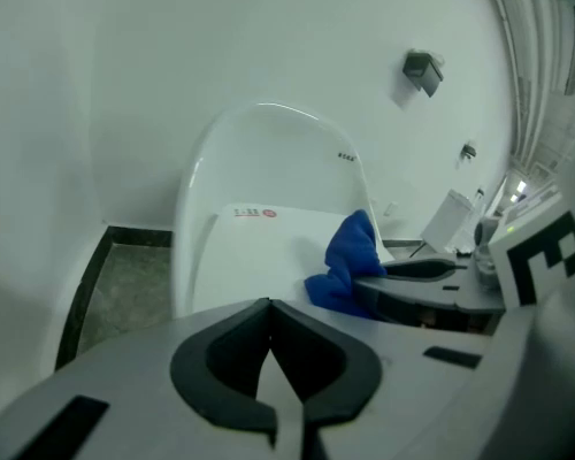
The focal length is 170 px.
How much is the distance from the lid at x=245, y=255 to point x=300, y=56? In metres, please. 0.597 m
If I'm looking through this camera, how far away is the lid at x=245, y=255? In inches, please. 7.8 in
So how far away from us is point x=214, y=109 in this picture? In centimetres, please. 41.1 cm
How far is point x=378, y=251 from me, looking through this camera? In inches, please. 13.1 in
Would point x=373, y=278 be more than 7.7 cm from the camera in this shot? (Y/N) Y
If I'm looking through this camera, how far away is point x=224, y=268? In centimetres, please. 17.8 cm
